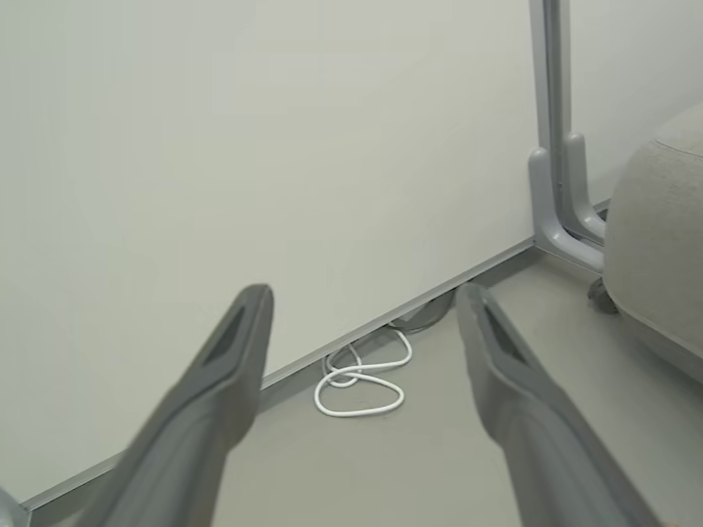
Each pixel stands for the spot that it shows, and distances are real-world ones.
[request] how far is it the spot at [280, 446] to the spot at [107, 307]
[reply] 32.2 cm
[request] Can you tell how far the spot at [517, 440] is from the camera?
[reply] 7.2 cm
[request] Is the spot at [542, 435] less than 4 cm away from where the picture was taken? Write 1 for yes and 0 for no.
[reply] 0
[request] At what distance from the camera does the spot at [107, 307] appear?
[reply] 62.1 cm
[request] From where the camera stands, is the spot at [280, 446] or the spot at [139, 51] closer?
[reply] The spot at [139, 51]
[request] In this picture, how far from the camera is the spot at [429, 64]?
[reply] 65.7 cm
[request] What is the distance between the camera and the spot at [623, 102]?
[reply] 82.5 cm
